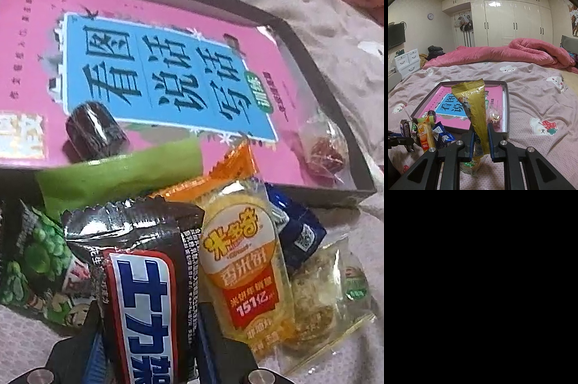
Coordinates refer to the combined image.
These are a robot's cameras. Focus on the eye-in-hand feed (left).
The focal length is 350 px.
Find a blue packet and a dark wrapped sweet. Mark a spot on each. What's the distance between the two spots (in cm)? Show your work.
Blue packet: at (299, 228), depth ≈ 17.0 cm
Dark wrapped sweet: at (95, 129), depth ≈ 16.7 cm
Offset across the image ≈ 11.5 cm
Depth offset = 17.0 - 16.7 = 0.3 cm
Total distance = √(offset across the image² + depth offset²) = √(11.5² + 0.3²) = 11.5 cm
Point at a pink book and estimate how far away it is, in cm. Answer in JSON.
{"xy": [27, 72], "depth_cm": 19.8}
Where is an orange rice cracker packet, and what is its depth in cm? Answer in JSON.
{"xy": [245, 270], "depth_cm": 14.3}
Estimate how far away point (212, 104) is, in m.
0.25
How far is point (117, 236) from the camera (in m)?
0.09
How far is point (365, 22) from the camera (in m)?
0.53
